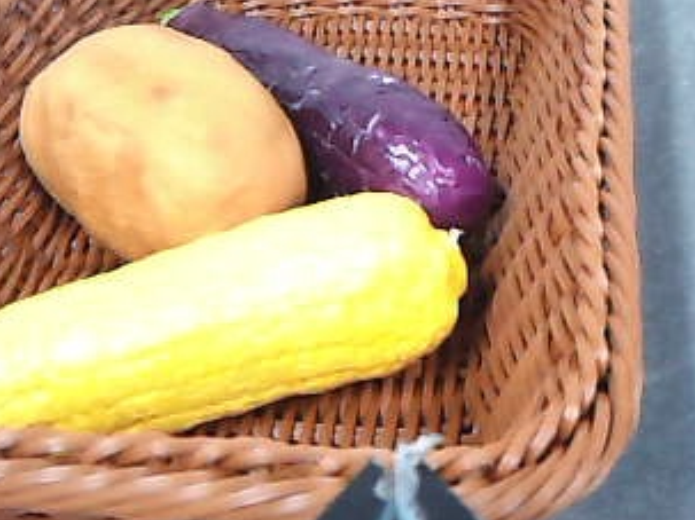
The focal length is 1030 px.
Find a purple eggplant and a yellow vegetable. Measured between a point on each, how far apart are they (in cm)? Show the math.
Purple eggplant: at (377, 136), depth: about 26.8 cm
Yellow vegetable: at (322, 296), depth: about 22.7 cm
Offset in the image plane: about 4.3 cm
Depth offset = 26.8 - 22.7 = 4.1 cm
Straight-line distance = sqrt(offset in the image plane^2 + depth offset^2) = sqrt(4.3^2 + 4.1^2) = 5.9 cm
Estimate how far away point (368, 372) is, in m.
0.240
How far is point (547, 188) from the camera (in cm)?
25.3
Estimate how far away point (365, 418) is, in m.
0.257
